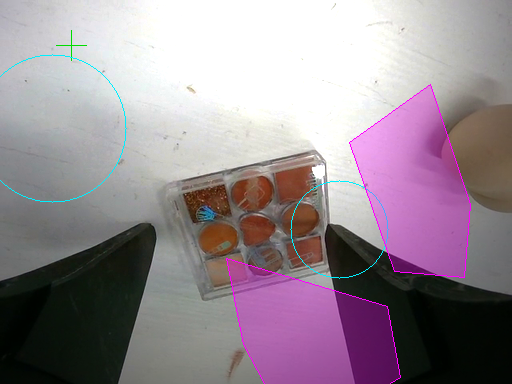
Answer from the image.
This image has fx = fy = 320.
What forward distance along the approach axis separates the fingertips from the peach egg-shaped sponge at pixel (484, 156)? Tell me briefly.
0.4 inches forward.
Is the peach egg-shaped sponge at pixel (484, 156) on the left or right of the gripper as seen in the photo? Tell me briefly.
Easy: right.
